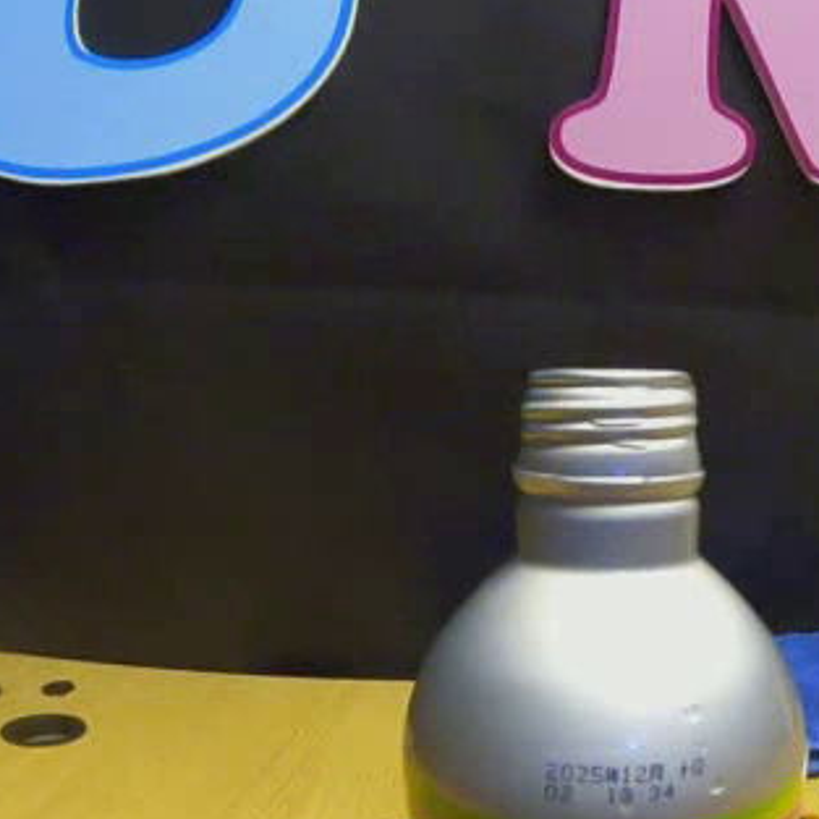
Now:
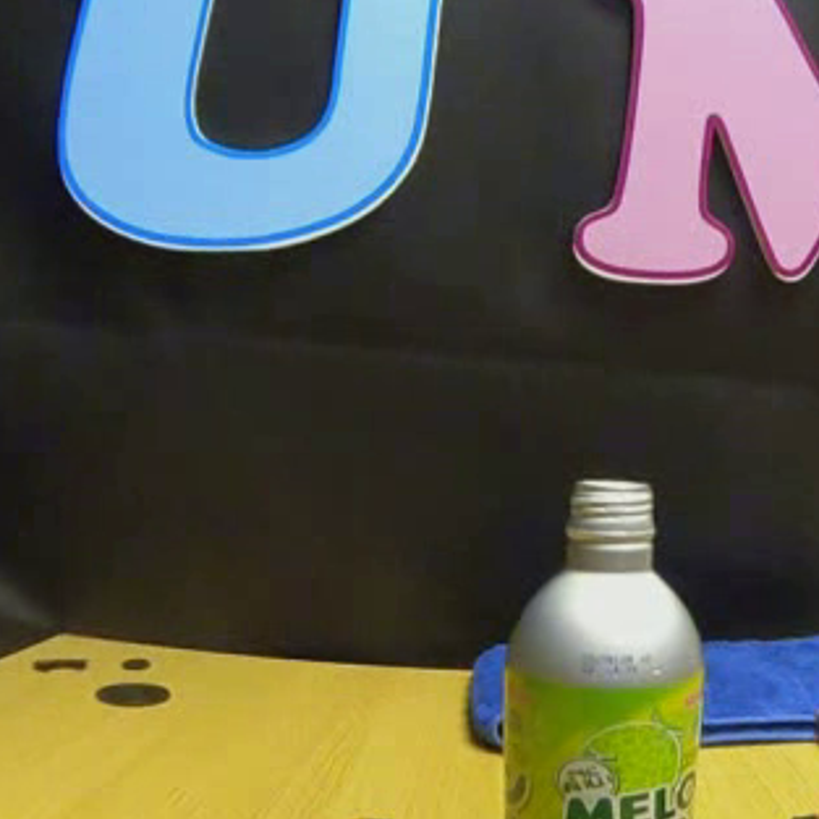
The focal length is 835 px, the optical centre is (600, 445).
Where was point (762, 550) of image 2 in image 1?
[803, 524]
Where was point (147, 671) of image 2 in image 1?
[67, 696]
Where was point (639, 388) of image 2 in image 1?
[641, 324]
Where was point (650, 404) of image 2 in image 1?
[655, 342]
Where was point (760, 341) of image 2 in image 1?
[790, 262]
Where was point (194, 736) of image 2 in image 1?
[105, 789]
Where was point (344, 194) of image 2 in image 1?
[257, 99]
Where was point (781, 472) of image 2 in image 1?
out of view
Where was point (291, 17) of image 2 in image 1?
out of view
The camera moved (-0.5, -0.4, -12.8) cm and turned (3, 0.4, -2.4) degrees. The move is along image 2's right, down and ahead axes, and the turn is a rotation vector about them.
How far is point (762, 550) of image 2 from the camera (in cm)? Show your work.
Match in image 1: (803, 524)
Lens distortion: too large to triangulate
Depth by eye ≈ 64.0 cm
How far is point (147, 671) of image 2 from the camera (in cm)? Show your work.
Match in image 1: (67, 696)
Lens distortion: too large to triangulate
Depth by eye ≈ 55.6 cm
